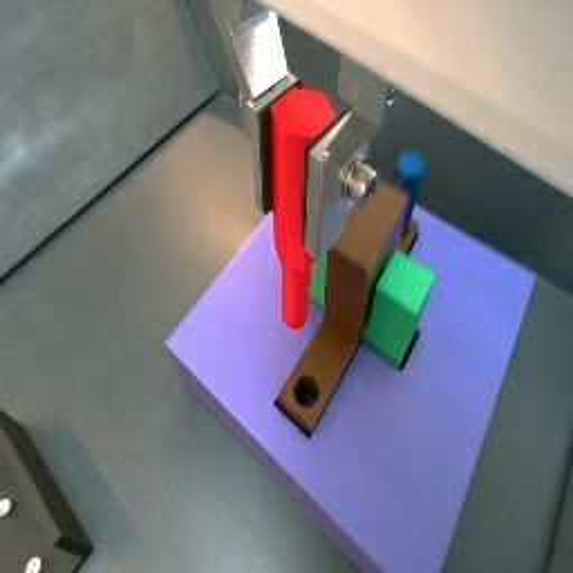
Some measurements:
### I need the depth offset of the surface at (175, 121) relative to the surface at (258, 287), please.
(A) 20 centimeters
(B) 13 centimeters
A

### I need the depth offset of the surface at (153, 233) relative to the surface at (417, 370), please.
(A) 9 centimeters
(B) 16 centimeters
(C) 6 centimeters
B

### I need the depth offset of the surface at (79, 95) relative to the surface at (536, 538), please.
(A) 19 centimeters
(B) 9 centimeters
A

